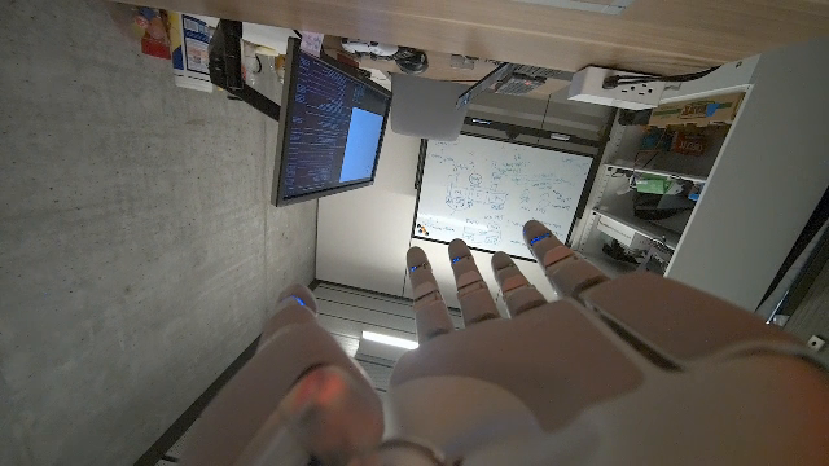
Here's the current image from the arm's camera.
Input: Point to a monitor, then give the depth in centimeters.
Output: (324, 123), 84 centimeters
